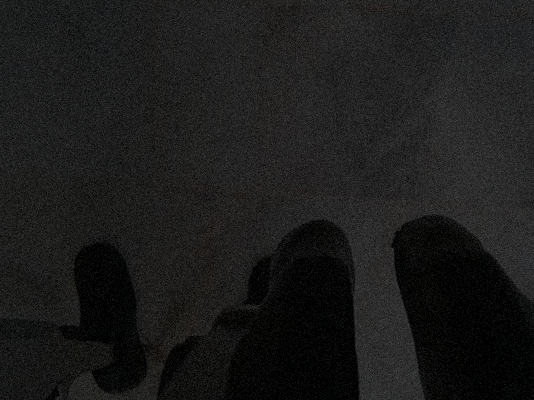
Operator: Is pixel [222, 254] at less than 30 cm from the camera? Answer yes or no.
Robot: no
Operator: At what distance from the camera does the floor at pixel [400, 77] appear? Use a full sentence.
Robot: The camera sees the floor at pixel [400, 77] at a depth of 62.9 cm.
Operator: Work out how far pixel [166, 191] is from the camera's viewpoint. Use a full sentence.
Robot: The camera sees pixel [166, 191] at a depth of 66.8 cm.
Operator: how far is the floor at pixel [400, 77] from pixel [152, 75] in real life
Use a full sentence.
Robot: The real-world distance between pixel [152, 75] and the floor at pixel [400, 77] is approximately 33.5 cm.
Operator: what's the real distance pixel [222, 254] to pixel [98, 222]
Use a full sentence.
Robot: Going straight from pixel [222, 254] to pixel [98, 222] covers 17.6 cm.
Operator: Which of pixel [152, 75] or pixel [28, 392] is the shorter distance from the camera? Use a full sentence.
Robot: In the comparison between pixel [152, 75] and pixel [28, 392], the closer to the camera is pixel [28, 392].
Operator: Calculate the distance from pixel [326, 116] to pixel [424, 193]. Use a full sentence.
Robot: Pixel [326, 116] and pixel [424, 193] sit about 16.9 cm from each other.
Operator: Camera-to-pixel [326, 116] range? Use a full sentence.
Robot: Pixel [326, 116] has a depth from the camera of 64.2 cm.
